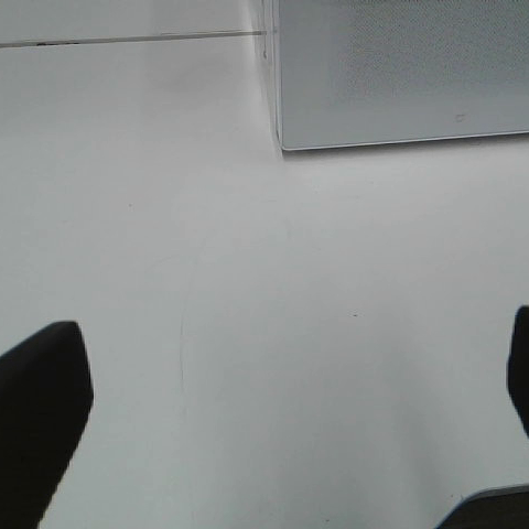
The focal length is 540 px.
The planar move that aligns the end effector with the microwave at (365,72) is 2.5 inches right and 1.6 inches up.
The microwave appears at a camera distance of 19.2 inches.
